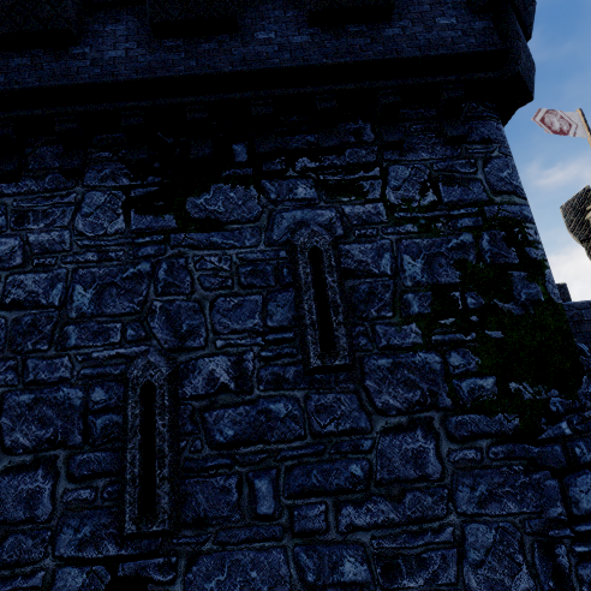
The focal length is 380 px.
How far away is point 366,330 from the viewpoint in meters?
5.24

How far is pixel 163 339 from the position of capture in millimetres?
5124

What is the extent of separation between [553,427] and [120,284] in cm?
597

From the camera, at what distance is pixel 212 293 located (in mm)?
5340

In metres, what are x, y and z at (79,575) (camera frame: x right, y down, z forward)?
(-2.45, 3.17, 4.27)

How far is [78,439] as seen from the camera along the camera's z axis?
471 cm

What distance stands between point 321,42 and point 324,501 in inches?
264

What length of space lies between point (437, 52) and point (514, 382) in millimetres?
5068

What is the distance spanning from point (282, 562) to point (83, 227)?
5.19 meters

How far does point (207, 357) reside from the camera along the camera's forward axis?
5.06m

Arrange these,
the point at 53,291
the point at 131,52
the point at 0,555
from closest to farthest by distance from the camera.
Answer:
the point at 0,555 → the point at 53,291 → the point at 131,52

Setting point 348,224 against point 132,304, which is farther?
point 348,224

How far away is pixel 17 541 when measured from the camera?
14.3 feet

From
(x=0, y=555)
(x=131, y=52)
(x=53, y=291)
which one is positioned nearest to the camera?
(x=0, y=555)

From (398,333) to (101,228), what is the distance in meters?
4.54

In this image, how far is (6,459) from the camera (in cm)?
461

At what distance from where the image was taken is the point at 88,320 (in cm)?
518

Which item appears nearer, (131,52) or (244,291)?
(244,291)

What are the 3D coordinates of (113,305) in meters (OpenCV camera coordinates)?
(-2.54, 0.14, 5.25)

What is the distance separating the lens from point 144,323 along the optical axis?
204 inches

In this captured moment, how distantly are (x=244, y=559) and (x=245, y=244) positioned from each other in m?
3.95

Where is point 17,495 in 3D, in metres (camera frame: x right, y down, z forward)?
(-3.34, 2.40, 4.49)
